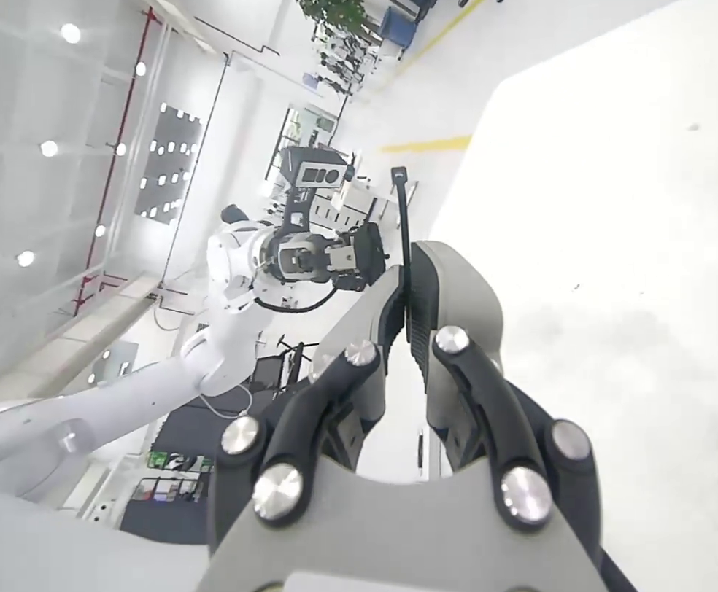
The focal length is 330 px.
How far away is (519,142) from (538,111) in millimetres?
61

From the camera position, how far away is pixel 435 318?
0.330ft

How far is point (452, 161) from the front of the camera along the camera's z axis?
2.308 meters

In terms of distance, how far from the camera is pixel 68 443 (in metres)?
0.570

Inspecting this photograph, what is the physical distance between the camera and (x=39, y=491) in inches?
22.00

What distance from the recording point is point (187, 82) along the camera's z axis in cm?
698.9

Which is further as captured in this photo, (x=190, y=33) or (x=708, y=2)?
(x=190, y=33)

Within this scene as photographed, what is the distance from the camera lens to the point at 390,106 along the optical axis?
4.728 metres

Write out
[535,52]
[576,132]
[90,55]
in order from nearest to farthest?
[576,132], [535,52], [90,55]

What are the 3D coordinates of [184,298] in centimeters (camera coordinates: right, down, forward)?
(-379.6, -1.3, 793.3)

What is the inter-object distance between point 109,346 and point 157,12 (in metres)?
6.693

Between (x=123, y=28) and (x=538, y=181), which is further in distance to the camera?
(x=123, y=28)

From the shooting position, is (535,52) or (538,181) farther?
(535,52)

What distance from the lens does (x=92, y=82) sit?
5963 millimetres

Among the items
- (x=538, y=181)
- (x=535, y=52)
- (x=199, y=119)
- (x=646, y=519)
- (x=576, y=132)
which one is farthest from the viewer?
(x=199, y=119)

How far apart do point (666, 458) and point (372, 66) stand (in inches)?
292.51

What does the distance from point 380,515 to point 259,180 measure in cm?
840.5

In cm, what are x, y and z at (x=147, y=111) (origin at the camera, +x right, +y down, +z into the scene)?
(-431.6, -388.4, 708.6)

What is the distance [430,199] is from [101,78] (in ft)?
22.768

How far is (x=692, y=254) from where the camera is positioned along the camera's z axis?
0.857 feet

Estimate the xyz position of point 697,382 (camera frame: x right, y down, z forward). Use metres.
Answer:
(0.285, 0.073, 0.244)

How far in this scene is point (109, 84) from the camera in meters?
6.314

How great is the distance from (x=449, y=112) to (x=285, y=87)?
5.987 m
